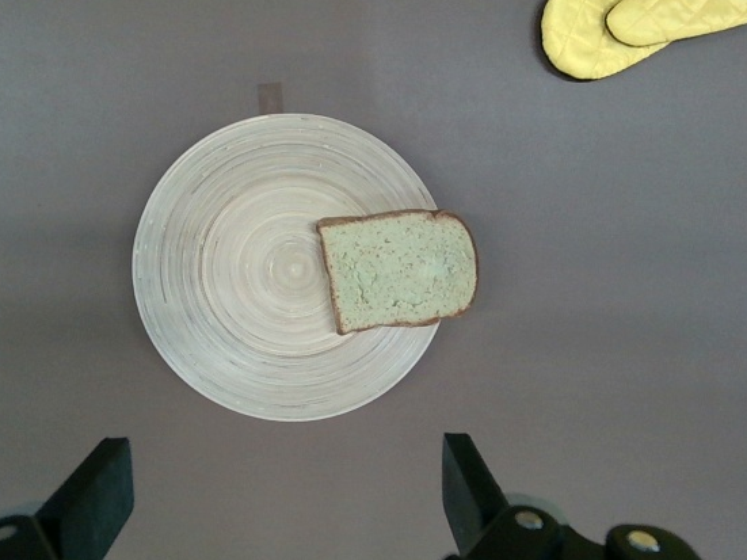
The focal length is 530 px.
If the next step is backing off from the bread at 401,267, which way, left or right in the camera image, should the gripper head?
left
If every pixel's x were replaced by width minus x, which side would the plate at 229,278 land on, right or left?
right
